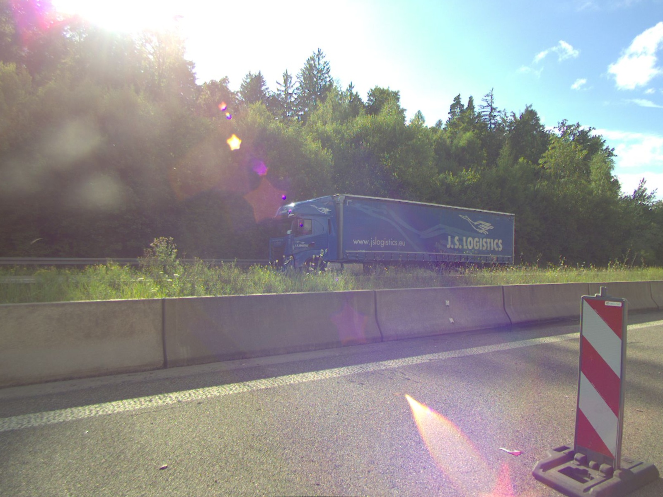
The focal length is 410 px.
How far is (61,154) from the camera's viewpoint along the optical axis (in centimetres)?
2199

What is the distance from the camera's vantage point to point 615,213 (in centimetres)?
5603

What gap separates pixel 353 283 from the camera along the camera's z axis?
7.96 meters

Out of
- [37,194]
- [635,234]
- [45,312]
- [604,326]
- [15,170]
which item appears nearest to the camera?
[45,312]

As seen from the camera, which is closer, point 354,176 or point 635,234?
point 354,176

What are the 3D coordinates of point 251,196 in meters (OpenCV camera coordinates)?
(-5.65, -3.48, 28.58)

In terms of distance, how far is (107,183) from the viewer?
74.0ft

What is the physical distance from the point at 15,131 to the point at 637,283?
89.8ft

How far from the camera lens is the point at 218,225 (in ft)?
90.4

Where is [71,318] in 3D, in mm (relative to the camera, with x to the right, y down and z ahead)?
(-3054, 791, 4703)

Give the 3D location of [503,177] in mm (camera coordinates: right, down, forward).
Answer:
(18868, -7544, 45501)

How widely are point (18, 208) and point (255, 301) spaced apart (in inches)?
837

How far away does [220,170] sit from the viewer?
92.6 feet

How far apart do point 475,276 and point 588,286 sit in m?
3.66

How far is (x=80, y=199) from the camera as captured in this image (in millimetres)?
22915

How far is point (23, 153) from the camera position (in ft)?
68.1

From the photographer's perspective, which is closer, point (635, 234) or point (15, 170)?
point (15, 170)

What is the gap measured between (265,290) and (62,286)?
2.80 m

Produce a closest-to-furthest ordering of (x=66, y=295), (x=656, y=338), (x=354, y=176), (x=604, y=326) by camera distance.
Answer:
(x=66, y=295) → (x=656, y=338) → (x=604, y=326) → (x=354, y=176)

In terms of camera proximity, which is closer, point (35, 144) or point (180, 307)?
point (180, 307)

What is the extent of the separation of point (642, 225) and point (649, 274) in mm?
62927

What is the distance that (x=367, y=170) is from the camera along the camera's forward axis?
108 ft

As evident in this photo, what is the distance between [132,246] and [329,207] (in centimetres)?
1328
